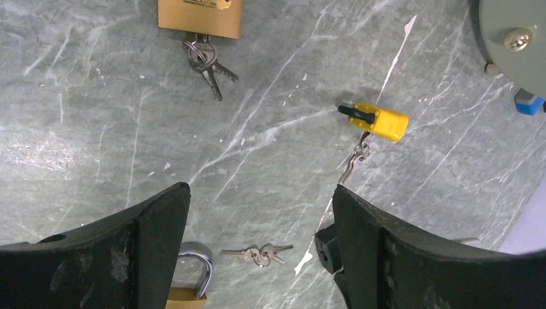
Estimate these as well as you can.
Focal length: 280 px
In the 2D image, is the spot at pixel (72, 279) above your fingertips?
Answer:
No.
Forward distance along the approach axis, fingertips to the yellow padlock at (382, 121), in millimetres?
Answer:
It's 109 millimetres.
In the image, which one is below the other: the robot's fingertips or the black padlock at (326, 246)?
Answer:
In the image, the black padlock at (326, 246) is below the robot's fingertips.
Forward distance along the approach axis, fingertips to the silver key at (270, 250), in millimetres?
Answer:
It's 35 millimetres.
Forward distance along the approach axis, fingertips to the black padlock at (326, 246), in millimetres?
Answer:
It's 40 millimetres.
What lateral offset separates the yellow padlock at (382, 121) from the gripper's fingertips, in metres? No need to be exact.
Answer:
Should be 0.11 metres to the right.
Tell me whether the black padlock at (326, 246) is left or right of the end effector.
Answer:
That's right.
